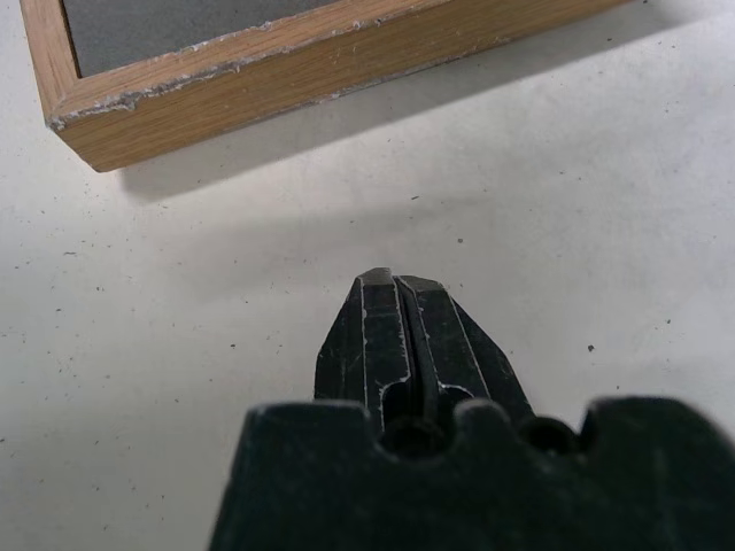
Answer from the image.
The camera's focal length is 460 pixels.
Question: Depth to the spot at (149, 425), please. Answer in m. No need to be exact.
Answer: Looks like 0.11 m.

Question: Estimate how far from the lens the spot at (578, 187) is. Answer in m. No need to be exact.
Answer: Close to 0.13 m.

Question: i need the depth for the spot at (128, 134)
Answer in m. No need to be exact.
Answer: Estimated at 0.11 m.

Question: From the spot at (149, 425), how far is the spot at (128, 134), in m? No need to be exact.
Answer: Looks like 0.07 m.

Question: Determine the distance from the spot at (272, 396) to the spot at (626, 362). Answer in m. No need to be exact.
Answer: About 0.09 m, straight-line.

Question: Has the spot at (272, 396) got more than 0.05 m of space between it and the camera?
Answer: yes

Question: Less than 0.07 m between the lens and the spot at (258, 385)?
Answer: no

